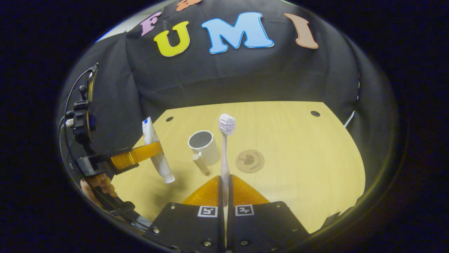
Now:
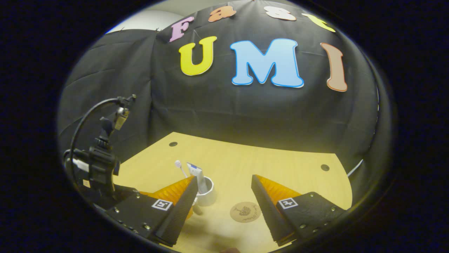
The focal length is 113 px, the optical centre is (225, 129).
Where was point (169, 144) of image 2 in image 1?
[166, 120]
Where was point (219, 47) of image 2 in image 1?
[192, 28]
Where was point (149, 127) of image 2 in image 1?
[143, 113]
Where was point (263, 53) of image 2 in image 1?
[233, 25]
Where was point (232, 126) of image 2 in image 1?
[219, 90]
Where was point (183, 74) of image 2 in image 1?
[164, 57]
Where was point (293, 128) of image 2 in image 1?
[274, 81]
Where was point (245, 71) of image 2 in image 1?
[219, 41]
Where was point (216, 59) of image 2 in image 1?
[192, 38]
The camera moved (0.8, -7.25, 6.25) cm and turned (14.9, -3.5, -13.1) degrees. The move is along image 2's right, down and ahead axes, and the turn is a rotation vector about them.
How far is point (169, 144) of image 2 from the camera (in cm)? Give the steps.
In image 1: (166, 120)
Lens distortion: too large to triangulate
Depth by eye ≈ 59.3 cm
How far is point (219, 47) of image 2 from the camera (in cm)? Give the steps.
In image 1: (192, 28)
Lens distortion: too large to triangulate
Depth by eye ≈ 45.4 cm
